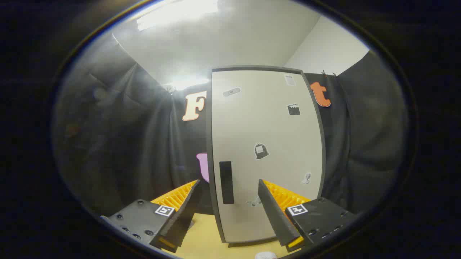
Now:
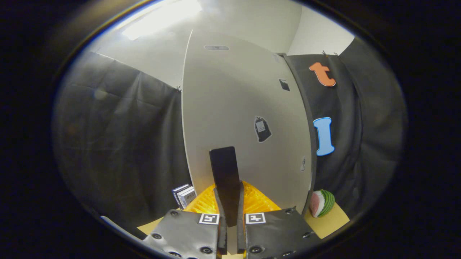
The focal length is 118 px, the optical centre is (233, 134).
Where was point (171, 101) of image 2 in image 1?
[159, 103]
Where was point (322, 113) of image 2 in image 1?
hidden
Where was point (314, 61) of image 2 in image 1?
[314, 80]
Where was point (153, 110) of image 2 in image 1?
[140, 110]
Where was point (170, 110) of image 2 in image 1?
[156, 113]
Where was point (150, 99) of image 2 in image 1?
[138, 96]
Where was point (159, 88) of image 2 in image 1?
[150, 86]
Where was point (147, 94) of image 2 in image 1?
[136, 89]
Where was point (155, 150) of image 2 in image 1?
[137, 156]
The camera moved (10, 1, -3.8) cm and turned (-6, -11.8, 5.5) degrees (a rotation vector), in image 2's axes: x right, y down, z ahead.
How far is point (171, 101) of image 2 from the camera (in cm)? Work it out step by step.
Same point in image 1: (159, 103)
Lens distortion: too large to triangulate
Depth by eye ≈ 102.0 cm
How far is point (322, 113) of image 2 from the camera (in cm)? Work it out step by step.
Same point in image 1: hidden, so can't triangulate
Depth by eye ≈ 59.5 cm
